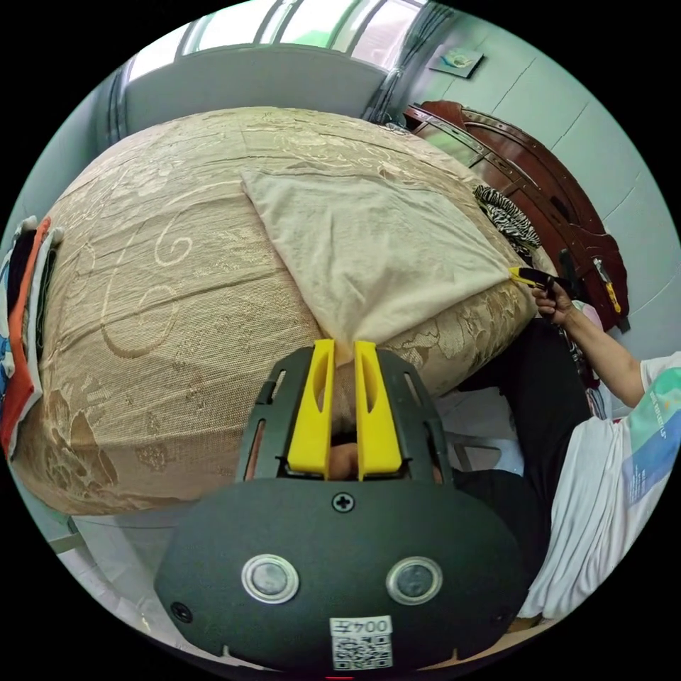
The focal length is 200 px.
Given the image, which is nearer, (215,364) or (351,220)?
(215,364)

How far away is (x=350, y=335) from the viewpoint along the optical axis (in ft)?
0.746

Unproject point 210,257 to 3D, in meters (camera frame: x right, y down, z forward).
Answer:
(-0.186, -0.124, 0.224)

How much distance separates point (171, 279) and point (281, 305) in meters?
0.162

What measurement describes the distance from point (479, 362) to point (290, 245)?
43.2cm

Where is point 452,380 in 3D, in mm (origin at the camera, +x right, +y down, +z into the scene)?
(195, 61, 334)

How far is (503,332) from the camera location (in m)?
0.411

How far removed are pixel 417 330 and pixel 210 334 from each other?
26.7 centimetres

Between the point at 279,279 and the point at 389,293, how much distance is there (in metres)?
0.152

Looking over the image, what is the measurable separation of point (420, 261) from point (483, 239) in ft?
1.365

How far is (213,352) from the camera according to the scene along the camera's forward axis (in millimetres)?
181

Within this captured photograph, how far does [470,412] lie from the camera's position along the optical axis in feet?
3.218

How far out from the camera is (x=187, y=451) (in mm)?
147

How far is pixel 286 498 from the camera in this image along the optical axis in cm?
4.7

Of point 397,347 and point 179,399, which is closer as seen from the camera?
point 179,399

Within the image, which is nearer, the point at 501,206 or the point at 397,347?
the point at 397,347

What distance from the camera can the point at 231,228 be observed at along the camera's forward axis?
25.2cm

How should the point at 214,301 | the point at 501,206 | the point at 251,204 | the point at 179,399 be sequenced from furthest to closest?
the point at 501,206 > the point at 251,204 > the point at 214,301 > the point at 179,399

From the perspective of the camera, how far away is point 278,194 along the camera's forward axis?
0.286 metres

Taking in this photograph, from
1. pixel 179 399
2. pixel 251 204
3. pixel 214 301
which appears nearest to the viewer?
pixel 179 399

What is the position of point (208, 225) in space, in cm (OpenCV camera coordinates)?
(-22.1, -19.6, 24.3)

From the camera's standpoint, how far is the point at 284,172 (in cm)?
33.5

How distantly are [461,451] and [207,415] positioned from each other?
795 mm
